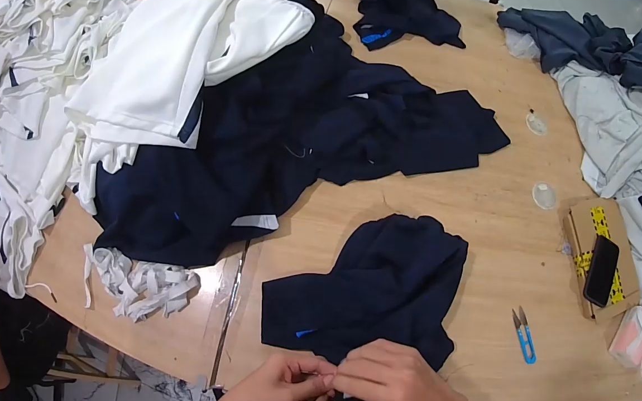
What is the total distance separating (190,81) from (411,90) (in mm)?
448

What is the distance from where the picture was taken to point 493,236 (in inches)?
24.99

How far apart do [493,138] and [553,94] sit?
0.324 meters

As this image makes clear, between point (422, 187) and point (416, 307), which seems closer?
point (416, 307)

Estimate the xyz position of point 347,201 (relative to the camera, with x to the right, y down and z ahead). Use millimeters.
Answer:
(52, 3, 666)

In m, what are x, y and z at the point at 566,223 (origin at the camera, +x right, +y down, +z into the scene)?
(0.545, 0.062, 0.623)

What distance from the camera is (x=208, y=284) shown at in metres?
0.607

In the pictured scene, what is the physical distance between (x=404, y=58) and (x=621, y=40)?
2.300 feet

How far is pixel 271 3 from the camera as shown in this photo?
1.765ft

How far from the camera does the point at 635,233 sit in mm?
548

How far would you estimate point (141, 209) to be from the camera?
0.546m

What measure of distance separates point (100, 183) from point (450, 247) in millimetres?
648

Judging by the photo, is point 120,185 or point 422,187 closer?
point 120,185

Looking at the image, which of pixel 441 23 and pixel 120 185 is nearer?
pixel 120 185

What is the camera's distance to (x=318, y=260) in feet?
2.008

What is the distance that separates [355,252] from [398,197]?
0.149 metres

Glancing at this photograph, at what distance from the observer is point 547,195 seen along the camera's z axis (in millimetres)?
660

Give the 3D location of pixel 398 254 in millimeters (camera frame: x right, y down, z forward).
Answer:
(132, 94, 572)

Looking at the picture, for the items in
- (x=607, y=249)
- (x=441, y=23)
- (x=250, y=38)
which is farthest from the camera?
(x=441, y=23)

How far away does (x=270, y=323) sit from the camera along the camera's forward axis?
0.569 metres

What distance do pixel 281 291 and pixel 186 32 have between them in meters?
0.473

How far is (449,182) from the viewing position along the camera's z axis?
2.240 ft

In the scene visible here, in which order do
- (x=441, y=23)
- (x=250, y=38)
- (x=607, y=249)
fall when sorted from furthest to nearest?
(x=441, y=23)
(x=607, y=249)
(x=250, y=38)
